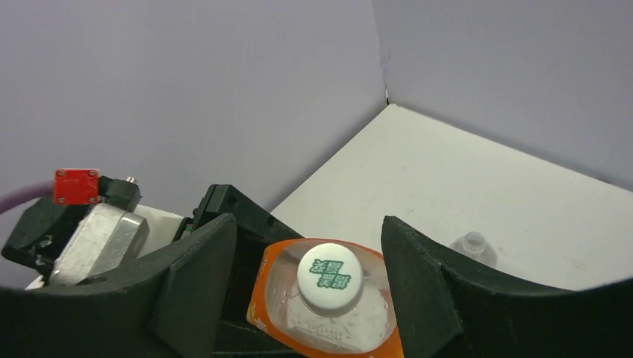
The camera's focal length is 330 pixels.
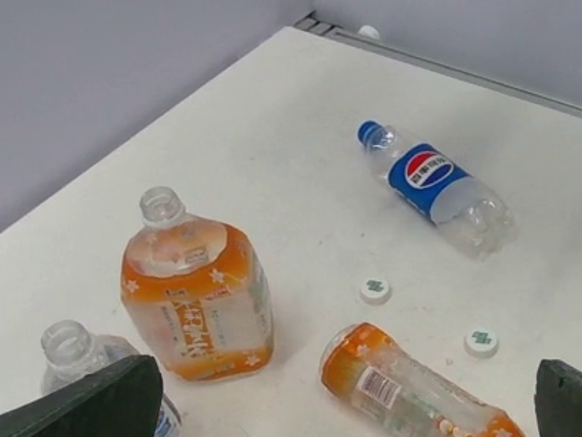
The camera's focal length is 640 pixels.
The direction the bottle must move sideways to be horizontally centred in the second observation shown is right.
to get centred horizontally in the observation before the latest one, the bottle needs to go left.
